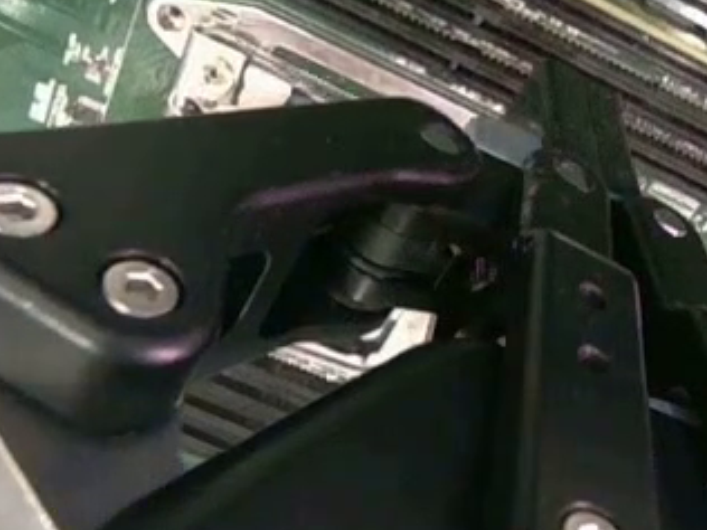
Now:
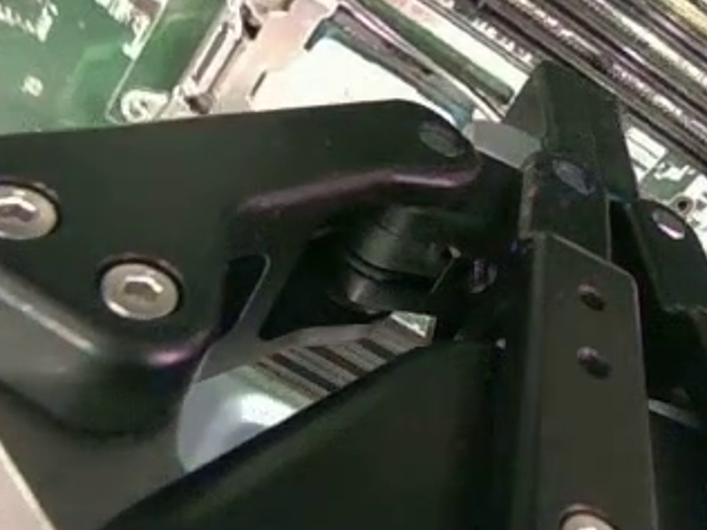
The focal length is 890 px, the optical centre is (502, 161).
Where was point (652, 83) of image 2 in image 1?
[671, 129]
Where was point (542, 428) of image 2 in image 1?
on the gripper
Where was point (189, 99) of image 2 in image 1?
hidden
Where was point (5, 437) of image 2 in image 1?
on the gripper
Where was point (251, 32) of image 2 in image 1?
hidden
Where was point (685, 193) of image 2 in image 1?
out of view
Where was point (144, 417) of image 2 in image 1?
on the gripper
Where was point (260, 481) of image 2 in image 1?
on the gripper
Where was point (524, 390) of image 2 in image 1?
on the gripper
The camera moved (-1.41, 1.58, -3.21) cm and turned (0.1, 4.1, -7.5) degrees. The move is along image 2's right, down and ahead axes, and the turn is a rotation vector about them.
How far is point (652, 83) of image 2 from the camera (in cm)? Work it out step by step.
Same point in image 1: (671, 129)
Lens distortion: small
Corrected for the turn = (671, 129) rotated by (-0.1, -4.1, 7.5) degrees = (609, 149)
Disparity in y = 149 − 83 = 66 px
Pixels from centre = 149 − 161 = -12 px
Depth = (focal length × move down − pixels from centre × move ahead) ÷ disparity = (890 × 1.58 − (-12) × (-3.21)) ÷ 66 = (1406.2 − 38.52) ÷ 66 = 1367.68 ÷ 66 = 20.7 cm
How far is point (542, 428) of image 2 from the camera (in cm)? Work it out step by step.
Same point in image 1: it moves with the camera, so can't triangulate
Depth ≈ 7.3 cm
